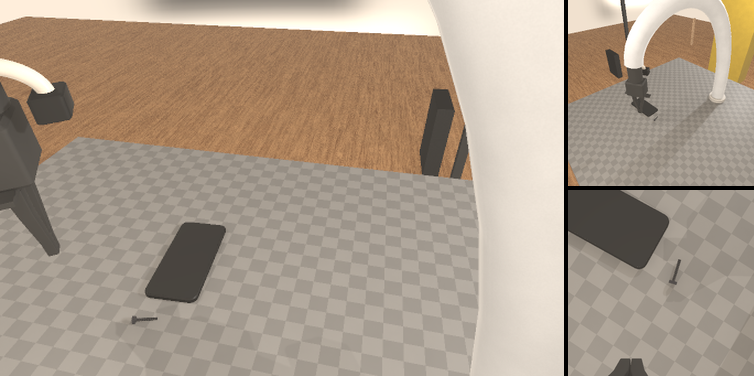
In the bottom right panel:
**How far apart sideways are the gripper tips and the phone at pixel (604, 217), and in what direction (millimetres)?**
Left by 38 millimetres

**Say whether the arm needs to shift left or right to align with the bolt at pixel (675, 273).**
Right

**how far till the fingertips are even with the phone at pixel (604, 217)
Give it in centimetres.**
10.5 centimetres

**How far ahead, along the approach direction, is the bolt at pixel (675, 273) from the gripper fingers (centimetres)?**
10.3 centimetres

